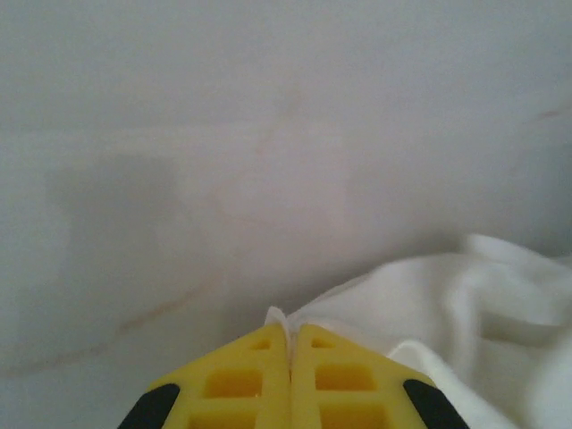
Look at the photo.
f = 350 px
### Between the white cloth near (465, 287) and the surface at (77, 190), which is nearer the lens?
The surface at (77, 190), I think.

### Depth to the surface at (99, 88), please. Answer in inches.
Maybe 3.7 inches.

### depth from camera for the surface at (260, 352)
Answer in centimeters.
It's roughly 7.6 centimeters from the lens.

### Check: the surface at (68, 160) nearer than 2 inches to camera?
no

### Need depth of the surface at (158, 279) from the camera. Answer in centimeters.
Its depth is about 10.3 centimeters.

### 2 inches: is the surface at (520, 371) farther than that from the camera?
yes

